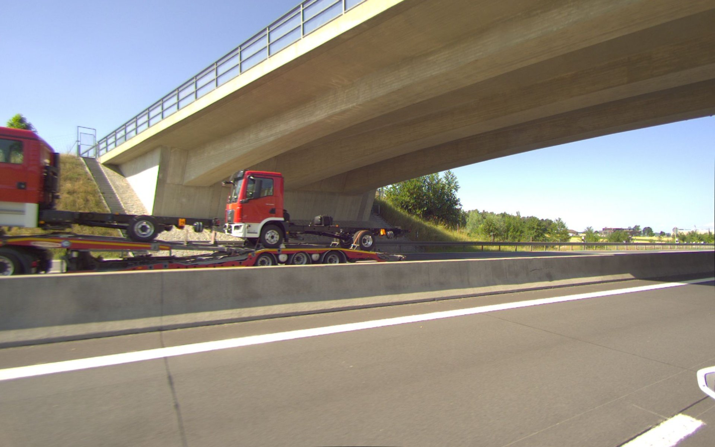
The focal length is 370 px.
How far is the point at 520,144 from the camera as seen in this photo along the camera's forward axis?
20636mm

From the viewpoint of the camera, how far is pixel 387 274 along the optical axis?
23.8 ft

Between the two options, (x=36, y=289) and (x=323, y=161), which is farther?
(x=323, y=161)

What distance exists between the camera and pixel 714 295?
28.3 feet

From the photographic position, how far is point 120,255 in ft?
33.6

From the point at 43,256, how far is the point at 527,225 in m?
76.0

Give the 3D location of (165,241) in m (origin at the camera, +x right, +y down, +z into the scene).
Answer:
(-5.78, 0.43, 10.90)

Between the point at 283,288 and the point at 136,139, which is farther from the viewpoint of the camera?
the point at 136,139

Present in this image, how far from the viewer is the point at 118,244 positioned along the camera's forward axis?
10.3 meters

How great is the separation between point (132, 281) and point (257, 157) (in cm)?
1567

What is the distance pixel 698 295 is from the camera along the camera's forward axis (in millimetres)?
8570

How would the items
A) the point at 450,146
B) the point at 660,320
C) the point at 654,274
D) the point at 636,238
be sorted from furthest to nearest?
1. the point at 636,238
2. the point at 450,146
3. the point at 654,274
4. the point at 660,320

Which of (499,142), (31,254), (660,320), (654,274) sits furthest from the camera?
(499,142)

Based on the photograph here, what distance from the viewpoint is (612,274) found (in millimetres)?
11379

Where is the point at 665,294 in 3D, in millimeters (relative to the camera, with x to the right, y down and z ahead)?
(7208, 1553, 8660)

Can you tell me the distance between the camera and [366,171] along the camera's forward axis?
90.1ft

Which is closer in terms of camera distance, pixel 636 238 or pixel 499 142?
pixel 499 142

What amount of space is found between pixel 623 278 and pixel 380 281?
28.2ft

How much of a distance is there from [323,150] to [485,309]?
17.6 meters

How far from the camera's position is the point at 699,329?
568 centimetres

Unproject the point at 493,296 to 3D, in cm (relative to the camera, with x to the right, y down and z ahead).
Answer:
(288, 146, 790)

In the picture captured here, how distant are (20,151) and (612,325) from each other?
13.3 metres

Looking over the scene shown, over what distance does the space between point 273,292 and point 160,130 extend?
18032 millimetres
